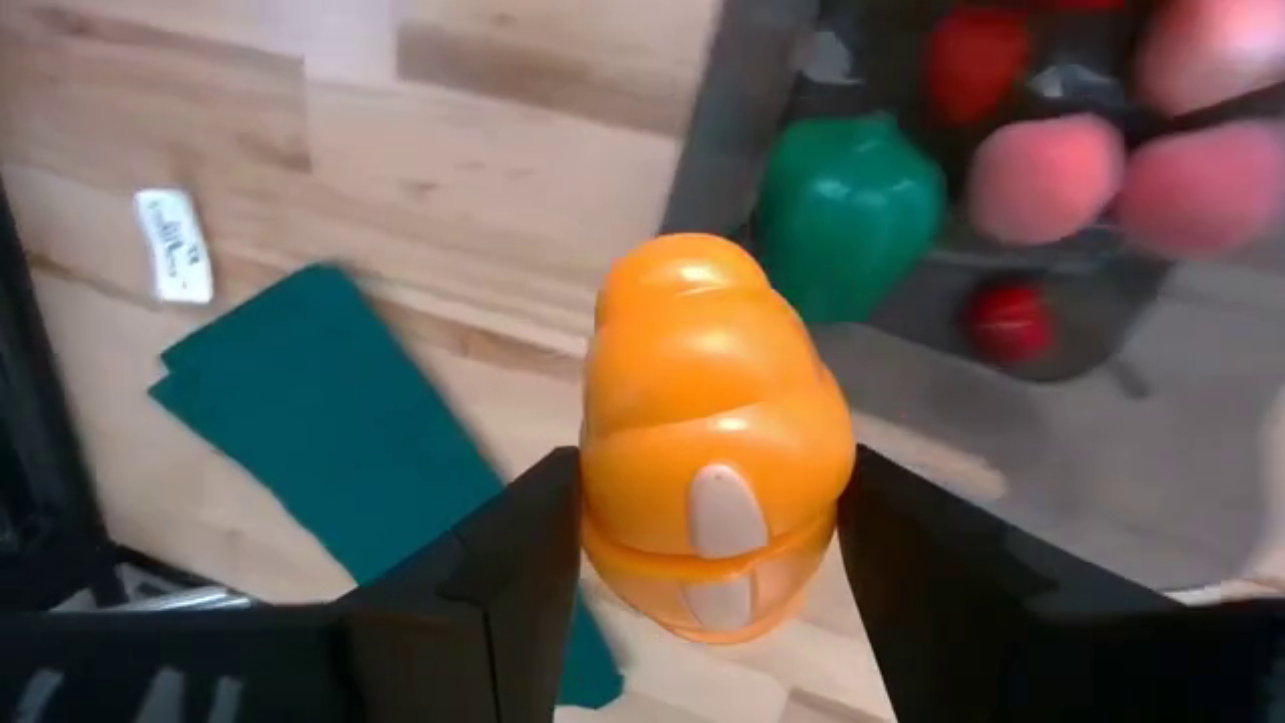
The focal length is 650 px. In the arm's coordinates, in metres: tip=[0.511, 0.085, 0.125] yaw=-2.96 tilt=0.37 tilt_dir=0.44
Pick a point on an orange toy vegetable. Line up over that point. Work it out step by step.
Orange toy vegetable: at (713, 430)
Going straight down, the gripper lands at: (719, 475)
Gap right in the image ≈ 0.003 m
Gap up in the image ≈ 0.019 m
Image right, in the arm's axes = (cos(yaw), sin(yaw)) = (cos(-2.96), sin(-2.96)) = (-0.984, -0.181)
Image up, in the arm's axes = (-sin(yaw), cos(yaw)) = (0.181, -0.984)
Move = gap right × image right + gap up × image up = 0.003 × (-0.984, -0.181) + 0.019 × (0.181, -0.984) = (0.000, -0.019) m
New position = tip + move = (0.511, 0.085) + (0.000, -0.019) = (0.511, 0.066) m
Distance to move = √(0.000² + (-0.019)²) = 0.019 m
Lined up before moving (within 0.02 m)? 0.019 < 0.02, so yes
